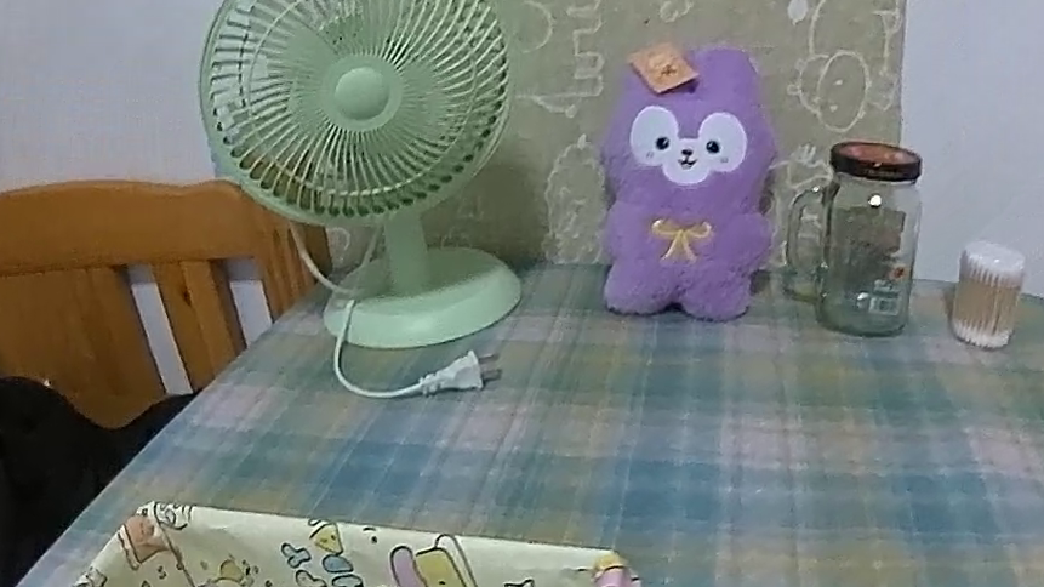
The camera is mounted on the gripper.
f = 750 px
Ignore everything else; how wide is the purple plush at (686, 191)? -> 13.6 centimetres.
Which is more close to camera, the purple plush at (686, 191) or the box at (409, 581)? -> The box.
